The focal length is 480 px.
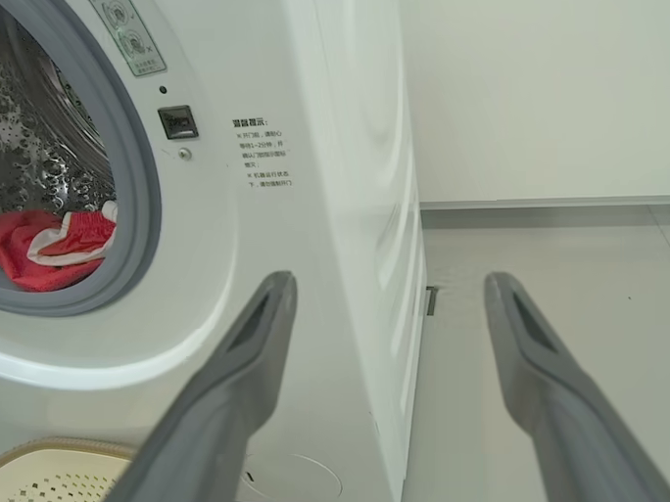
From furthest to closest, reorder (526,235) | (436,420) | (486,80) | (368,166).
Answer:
(526,235) > (486,80) > (436,420) > (368,166)

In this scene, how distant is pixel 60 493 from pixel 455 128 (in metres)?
0.84

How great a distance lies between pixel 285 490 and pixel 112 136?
410 mm

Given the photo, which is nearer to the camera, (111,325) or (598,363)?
(111,325)

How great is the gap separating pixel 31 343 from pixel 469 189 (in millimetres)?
783

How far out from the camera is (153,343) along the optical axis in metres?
0.46

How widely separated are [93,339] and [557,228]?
0.90m

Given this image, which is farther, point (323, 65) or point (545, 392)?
point (323, 65)

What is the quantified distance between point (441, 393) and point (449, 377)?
0.04 m

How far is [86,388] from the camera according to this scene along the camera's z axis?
489 mm

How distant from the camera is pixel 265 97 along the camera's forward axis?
0.29 meters

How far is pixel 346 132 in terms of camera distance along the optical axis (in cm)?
36.6

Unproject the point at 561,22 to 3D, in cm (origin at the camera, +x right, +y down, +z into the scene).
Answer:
(37.4, -38.2, 78.4)

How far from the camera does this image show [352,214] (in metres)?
0.37

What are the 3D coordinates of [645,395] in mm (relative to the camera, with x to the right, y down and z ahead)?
(429, 200, 623)

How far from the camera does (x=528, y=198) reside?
0.96 m

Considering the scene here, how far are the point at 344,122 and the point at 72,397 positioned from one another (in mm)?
398

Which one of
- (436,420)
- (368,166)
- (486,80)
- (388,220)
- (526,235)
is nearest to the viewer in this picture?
(368,166)

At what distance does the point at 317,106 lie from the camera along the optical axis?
30.6cm

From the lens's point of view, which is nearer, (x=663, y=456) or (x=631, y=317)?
(x=663, y=456)

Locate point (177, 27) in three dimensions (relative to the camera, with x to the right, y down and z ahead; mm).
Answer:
(-89, -127, 283)

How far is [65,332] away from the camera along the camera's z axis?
0.48m

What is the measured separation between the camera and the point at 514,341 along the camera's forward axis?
9.1 cm
